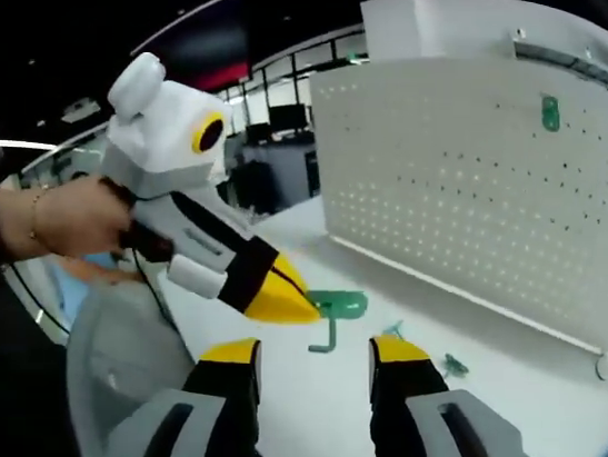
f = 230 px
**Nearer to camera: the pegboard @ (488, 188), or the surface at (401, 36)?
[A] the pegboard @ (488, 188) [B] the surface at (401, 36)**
[A] the pegboard @ (488, 188)

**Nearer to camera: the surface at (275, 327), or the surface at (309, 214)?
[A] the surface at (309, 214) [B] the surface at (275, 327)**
[B] the surface at (275, 327)

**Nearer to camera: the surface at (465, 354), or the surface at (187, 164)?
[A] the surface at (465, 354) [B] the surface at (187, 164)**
[B] the surface at (187, 164)

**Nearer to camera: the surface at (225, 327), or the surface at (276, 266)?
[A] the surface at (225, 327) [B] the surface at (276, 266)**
[B] the surface at (276, 266)

